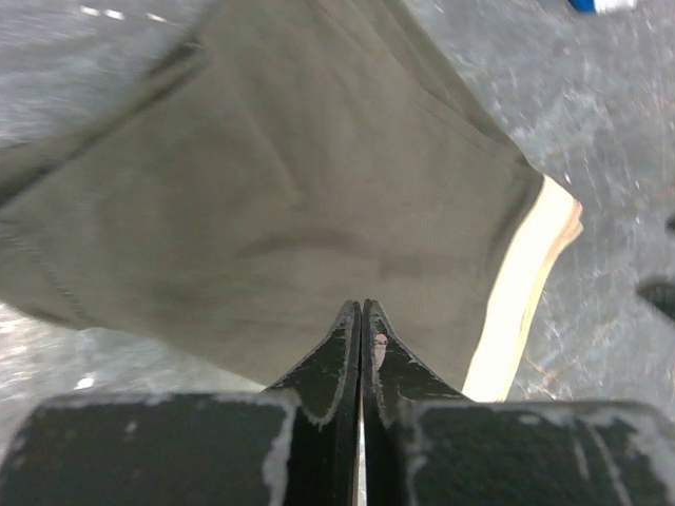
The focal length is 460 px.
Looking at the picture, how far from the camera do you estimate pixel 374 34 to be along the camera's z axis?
20.7 centimetres

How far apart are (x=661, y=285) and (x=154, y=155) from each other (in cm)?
20.1

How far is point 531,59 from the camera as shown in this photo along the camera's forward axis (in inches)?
9.79

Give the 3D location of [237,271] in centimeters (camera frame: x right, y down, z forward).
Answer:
(-4.1, 0.8, 19.1)

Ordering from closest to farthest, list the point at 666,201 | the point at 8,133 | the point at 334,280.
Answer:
the point at 8,133, the point at 334,280, the point at 666,201

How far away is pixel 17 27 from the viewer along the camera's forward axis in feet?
0.507

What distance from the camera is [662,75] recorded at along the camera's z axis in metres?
0.302

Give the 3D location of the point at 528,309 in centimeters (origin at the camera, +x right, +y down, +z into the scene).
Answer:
(11.4, 3.4, 26.4)

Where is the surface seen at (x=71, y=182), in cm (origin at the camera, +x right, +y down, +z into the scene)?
(-9.1, -2.4, 16.2)

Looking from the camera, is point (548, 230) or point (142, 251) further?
point (548, 230)

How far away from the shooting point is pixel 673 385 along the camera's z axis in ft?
1.117

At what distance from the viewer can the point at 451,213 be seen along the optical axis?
0.769ft

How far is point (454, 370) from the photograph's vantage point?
239 millimetres

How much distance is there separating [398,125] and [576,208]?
0.131 metres

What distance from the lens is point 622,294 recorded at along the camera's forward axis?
0.992 ft

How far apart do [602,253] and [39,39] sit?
313mm

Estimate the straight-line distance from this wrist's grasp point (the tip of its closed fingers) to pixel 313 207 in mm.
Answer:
69

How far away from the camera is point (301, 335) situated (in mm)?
204

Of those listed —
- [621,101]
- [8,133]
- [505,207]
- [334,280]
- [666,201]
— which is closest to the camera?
[8,133]

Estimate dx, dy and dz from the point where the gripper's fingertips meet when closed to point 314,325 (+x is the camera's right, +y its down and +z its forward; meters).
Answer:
(-0.018, 0.014, 0.058)

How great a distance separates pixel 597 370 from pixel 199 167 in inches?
11.11

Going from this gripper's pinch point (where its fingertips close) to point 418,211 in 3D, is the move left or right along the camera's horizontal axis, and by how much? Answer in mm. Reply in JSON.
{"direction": "right", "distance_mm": 32}

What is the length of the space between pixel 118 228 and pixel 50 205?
0.071 feet

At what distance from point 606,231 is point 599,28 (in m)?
0.127

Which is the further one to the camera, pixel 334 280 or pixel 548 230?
pixel 548 230

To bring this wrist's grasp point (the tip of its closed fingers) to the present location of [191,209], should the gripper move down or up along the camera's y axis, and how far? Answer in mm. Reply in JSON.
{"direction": "up", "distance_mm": 36}

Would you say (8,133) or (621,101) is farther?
(621,101)
